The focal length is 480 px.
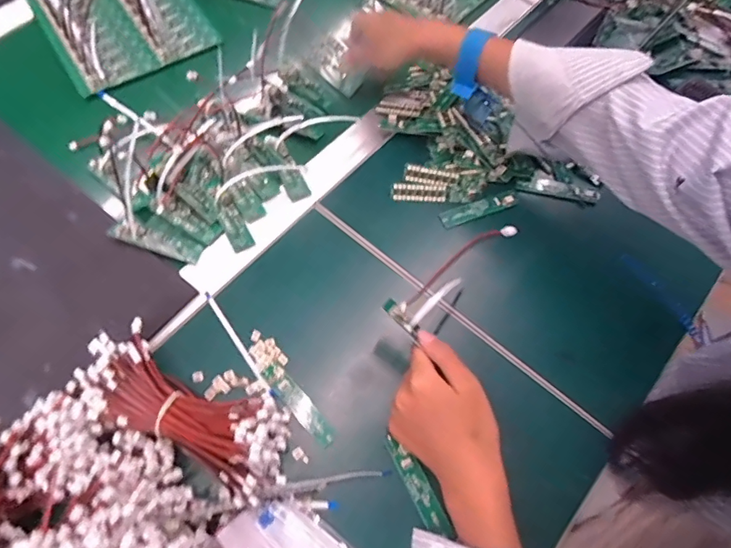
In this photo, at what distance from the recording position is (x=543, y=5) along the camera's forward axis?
594mm

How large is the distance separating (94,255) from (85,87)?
0.205m

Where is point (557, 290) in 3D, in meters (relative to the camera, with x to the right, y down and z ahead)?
(0.202, 0.018, 0.508)

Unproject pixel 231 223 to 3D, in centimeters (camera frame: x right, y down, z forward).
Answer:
(-13.0, -4.9, 47.0)

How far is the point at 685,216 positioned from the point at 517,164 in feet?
0.608

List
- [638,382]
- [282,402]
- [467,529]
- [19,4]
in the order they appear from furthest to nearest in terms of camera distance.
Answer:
[19,4] → [638,382] → [282,402] → [467,529]

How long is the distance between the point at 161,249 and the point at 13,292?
13.2cm

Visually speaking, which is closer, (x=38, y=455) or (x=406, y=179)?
(x=38, y=455)

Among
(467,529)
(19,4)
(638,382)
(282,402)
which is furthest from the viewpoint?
(19,4)

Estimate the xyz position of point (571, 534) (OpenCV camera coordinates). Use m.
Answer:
(0.211, 0.267, 0.496)

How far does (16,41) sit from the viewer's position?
56.5 centimetres

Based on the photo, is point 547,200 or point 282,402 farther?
point 547,200

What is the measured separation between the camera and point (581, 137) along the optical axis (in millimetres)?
386

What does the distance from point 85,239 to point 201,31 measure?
0.935ft

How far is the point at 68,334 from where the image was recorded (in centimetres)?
42.4

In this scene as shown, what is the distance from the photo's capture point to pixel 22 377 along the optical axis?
402mm

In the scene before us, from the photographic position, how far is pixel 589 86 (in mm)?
367

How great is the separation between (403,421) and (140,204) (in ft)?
1.075

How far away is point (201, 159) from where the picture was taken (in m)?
0.494

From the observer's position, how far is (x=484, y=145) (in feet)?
1.612

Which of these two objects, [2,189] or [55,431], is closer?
[55,431]

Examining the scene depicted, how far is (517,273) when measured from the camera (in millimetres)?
517

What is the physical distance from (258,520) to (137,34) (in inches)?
21.36
